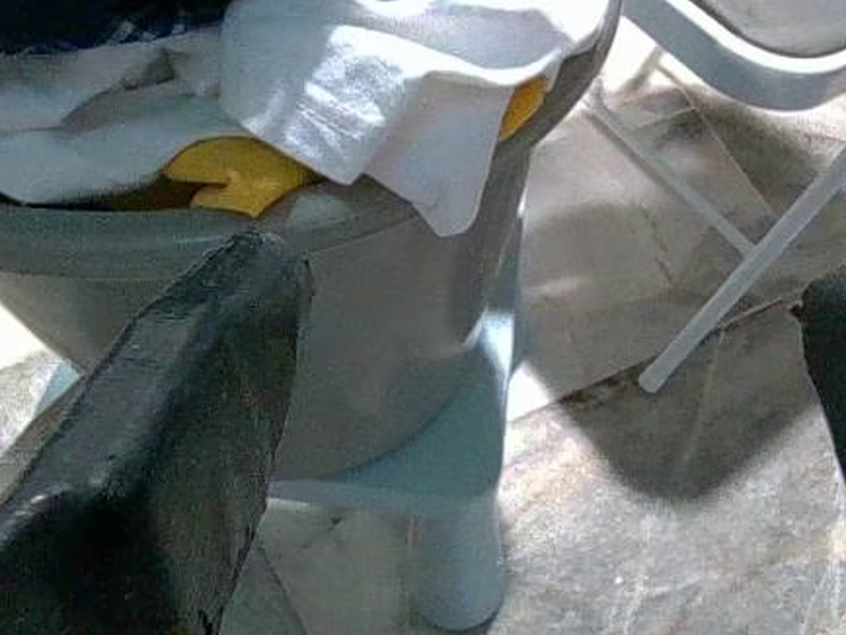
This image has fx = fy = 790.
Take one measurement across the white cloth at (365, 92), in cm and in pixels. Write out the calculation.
True size: about 17.6 cm
Edge pixels: (3, 192), (599, 28)
Apparent size = sqrt((599 - 3)^2 + (192 - 28)^2) = 618 px
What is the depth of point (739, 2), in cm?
57.3
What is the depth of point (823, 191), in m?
0.704
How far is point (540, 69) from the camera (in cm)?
21.8
